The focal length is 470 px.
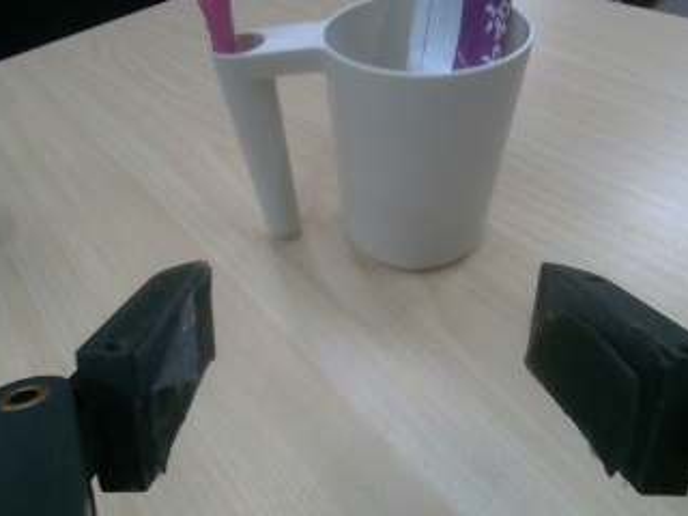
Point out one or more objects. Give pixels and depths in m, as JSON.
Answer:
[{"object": "pink handle", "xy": [220, 24], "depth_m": 0.160}]

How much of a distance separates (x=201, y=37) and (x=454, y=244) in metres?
0.334

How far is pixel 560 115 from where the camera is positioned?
29.9cm

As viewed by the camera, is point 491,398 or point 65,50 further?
point 65,50

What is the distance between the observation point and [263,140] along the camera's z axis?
192mm

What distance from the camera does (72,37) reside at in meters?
0.436

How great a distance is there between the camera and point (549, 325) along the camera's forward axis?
9.4cm

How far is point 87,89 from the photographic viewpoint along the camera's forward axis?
0.366 m

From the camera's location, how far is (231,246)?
0.786 ft

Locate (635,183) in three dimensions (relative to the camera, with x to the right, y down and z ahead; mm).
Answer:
(155, -40, 253)

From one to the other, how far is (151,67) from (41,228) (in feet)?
0.621

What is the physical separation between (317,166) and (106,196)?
127 mm

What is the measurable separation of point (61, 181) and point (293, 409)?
0.219m

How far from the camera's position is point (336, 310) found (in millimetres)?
209

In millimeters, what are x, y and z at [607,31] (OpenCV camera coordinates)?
(207, -179, 372)

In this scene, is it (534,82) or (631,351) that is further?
(534,82)

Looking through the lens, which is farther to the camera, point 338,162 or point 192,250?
point 192,250

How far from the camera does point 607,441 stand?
7.8 centimetres
